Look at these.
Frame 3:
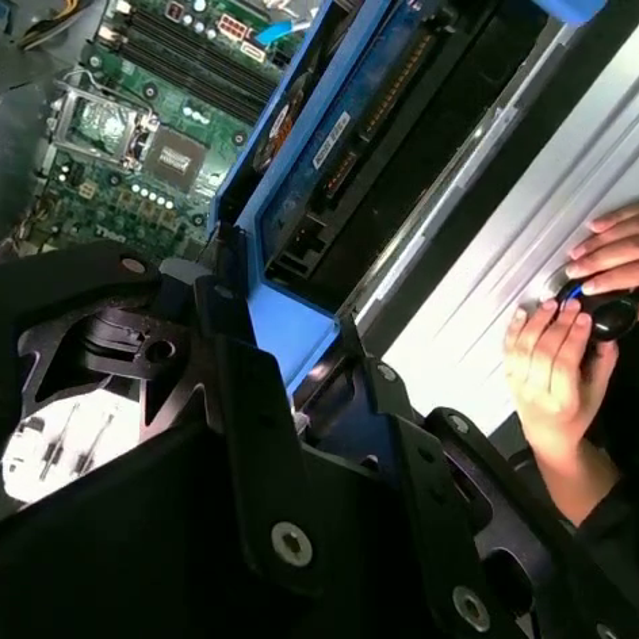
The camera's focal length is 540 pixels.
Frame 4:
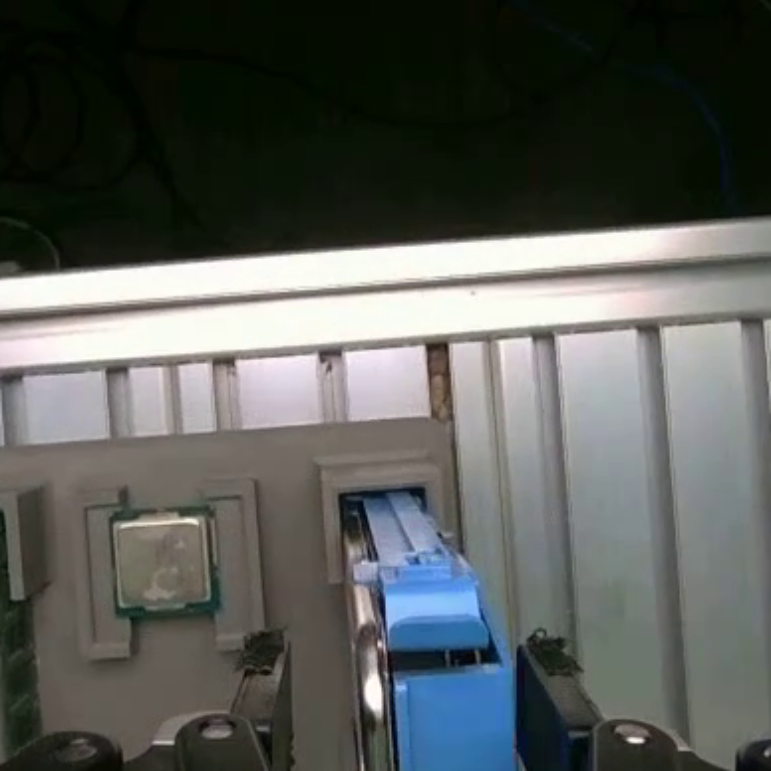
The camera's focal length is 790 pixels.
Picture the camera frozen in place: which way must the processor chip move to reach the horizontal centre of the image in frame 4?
right

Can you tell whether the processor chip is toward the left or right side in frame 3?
left

